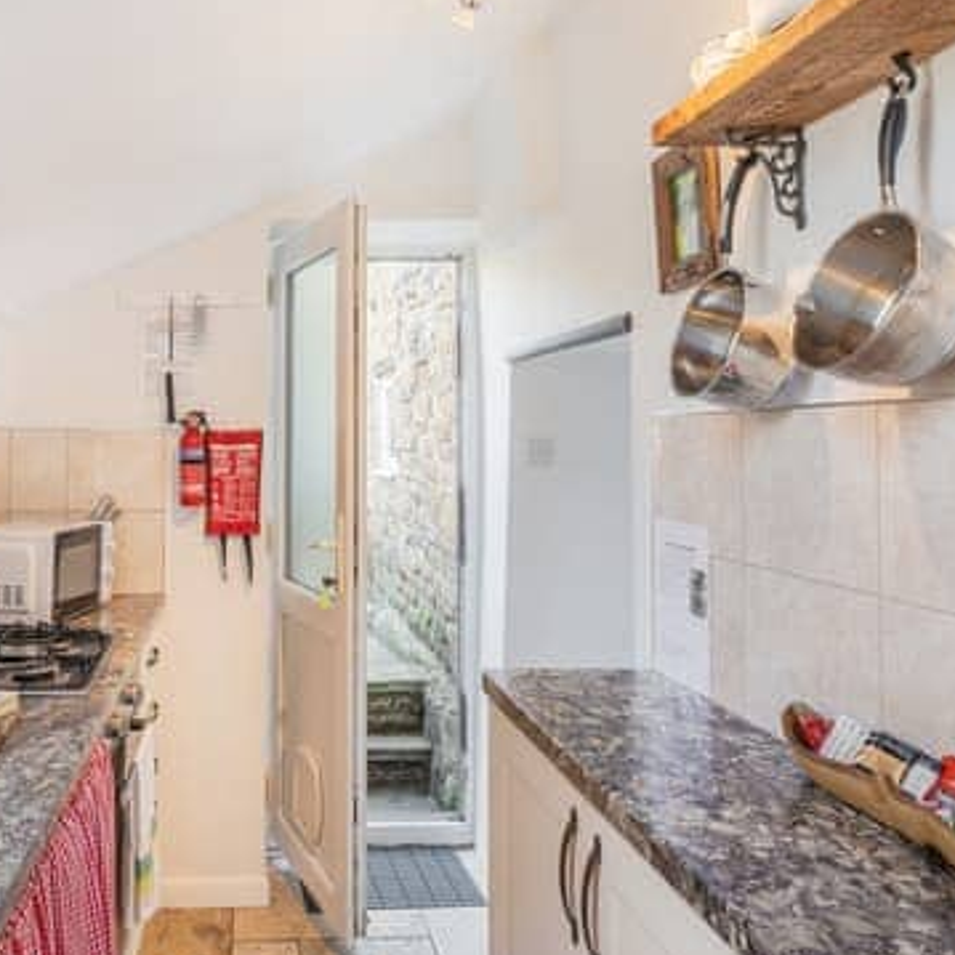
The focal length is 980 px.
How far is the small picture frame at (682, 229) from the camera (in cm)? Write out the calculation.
Endpoints: (680, 148), (688, 289)
True span ≈ 27.2 cm
Span in the image = √((688 - 680)² + (289 - 148)²) = 141 px
Depth = focal length · true span / span in the image = 980 · 27.2 / 141 = 189.0 cm
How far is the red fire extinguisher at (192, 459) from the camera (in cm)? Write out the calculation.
Endpoints: (194, 410), (190, 509)
True span ≈ 30.5 cm
Span in the image = √((194 - 190)² + (509 - 410)²) = 99 px
Depth = focal length · true span / span in the image = 980 · 30.5 / 99 = 301.9 cm
